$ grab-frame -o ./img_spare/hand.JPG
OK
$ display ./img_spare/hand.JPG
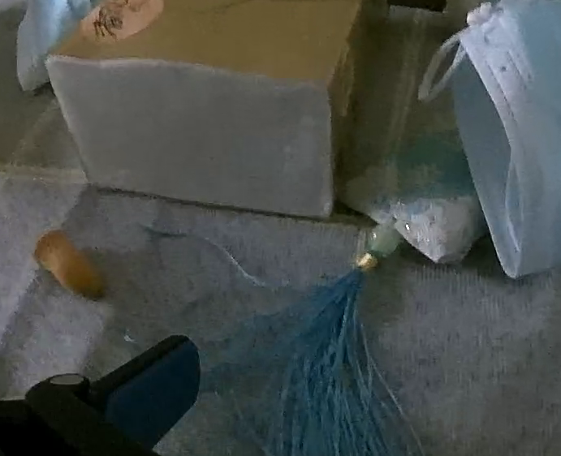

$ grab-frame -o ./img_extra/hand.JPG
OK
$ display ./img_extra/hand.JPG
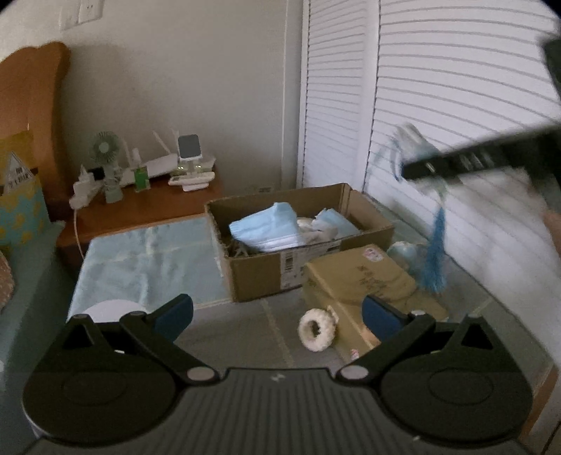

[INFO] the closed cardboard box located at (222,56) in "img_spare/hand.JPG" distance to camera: 17.1 cm
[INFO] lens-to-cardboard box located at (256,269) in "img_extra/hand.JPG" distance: 27.1 cm
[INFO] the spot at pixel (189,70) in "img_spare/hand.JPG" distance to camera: 17.0 cm
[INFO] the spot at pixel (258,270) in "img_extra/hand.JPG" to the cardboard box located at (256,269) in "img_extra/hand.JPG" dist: 0.4 cm
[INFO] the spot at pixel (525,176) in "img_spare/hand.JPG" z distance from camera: 15.6 cm
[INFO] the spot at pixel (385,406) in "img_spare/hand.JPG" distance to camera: 15.8 cm
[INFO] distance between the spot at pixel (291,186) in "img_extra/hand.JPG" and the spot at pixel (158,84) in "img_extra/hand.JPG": 67.2 cm
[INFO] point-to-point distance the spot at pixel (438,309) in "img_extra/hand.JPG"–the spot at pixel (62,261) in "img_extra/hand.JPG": 78.1 cm
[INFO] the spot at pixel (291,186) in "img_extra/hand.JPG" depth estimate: 108.7 cm
